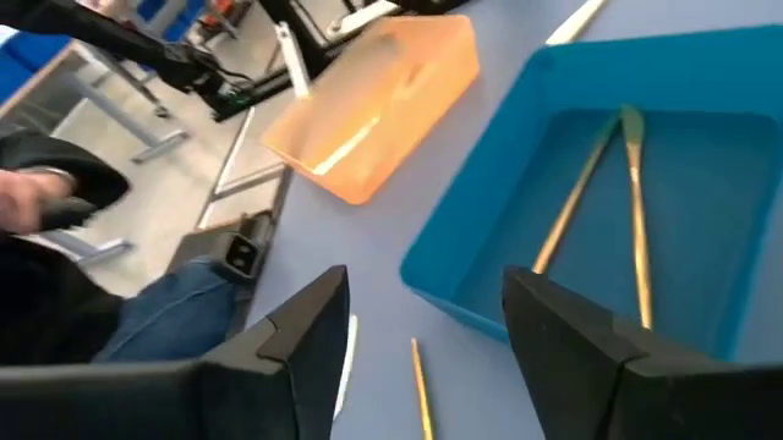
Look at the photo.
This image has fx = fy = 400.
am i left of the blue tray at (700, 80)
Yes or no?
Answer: Yes
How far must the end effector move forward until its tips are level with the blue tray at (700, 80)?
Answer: 0.221 m along the approach axis.
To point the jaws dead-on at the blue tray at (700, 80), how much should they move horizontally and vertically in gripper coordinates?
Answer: It's 0.227 m right and 0.048 m up.
